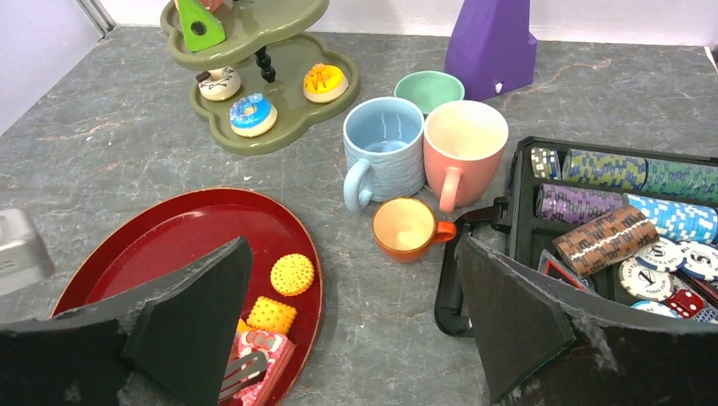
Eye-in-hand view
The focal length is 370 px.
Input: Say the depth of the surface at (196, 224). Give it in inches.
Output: 18.4 inches.
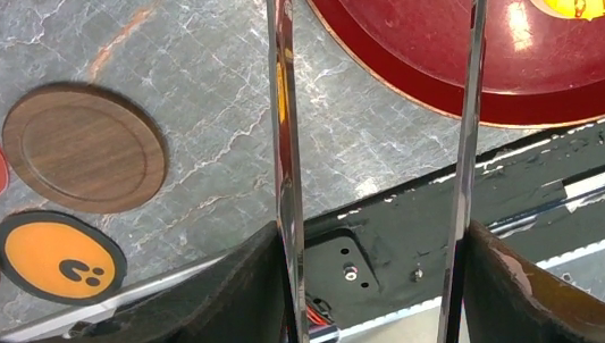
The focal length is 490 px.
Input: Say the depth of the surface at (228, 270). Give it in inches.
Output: 4.1 inches.
